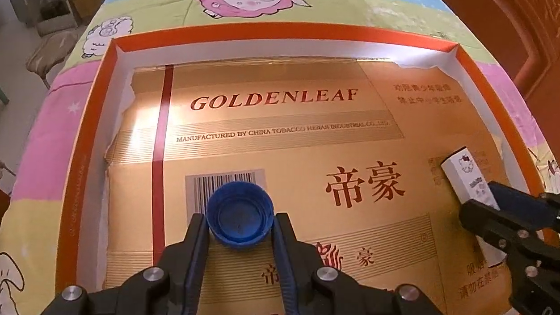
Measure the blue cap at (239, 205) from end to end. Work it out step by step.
Physical span ≈ 2.9 cm
Endpoints: (239, 181), (239, 248)
Span in pixels = 248 − 181 = 67 px
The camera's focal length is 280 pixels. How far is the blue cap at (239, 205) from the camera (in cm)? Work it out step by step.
Depth = focal length × physical span ÷ span in pixels = 280 × 2.9 ÷ 67 = 12.1 cm
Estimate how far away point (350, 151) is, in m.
0.149
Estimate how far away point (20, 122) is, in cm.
99.4
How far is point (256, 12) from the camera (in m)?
0.246
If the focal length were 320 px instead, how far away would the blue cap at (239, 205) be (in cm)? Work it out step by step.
Depth = focal length × physical span ÷ span in pixels = 320 × 2.9 ÷ 67 = 13.9 cm
